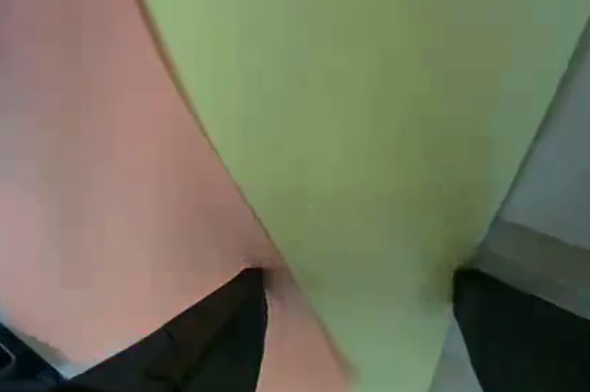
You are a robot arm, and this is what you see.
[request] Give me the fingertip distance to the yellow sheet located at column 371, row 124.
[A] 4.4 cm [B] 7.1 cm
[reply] A
